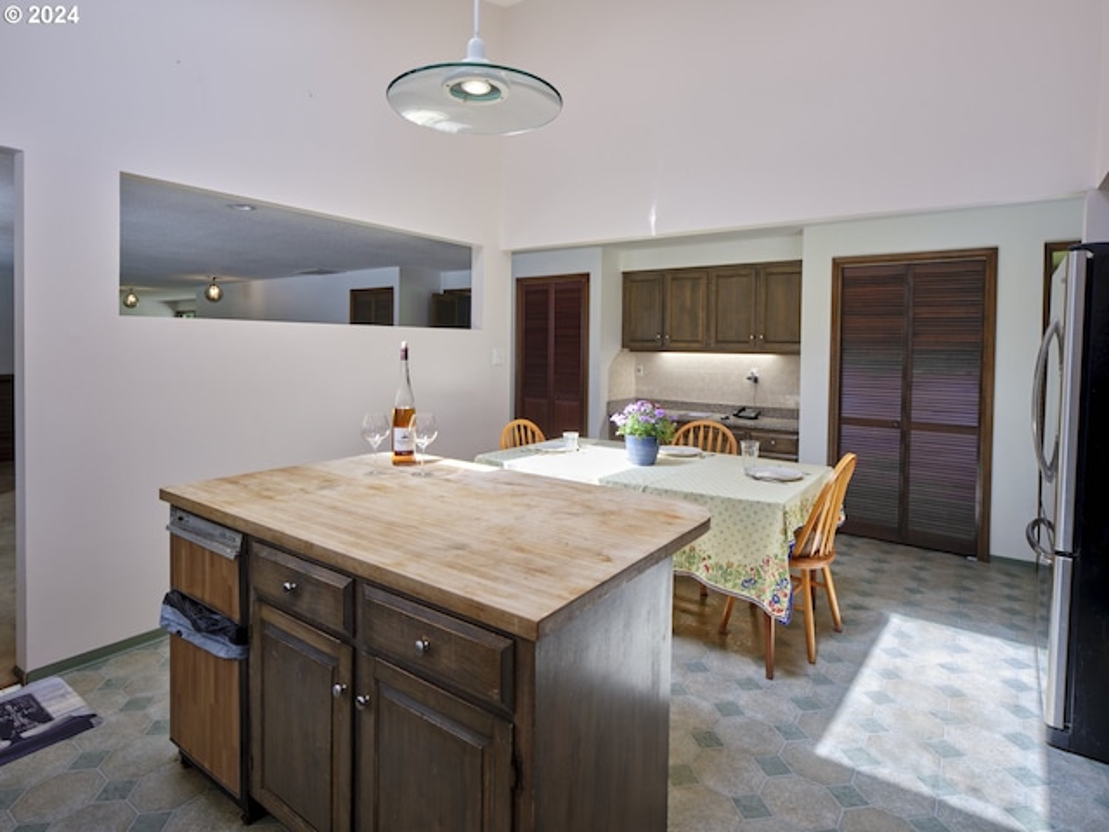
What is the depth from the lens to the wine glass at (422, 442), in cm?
238.3
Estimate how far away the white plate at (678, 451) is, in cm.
363.5
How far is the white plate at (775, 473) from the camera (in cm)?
310.1
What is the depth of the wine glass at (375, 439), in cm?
240.4
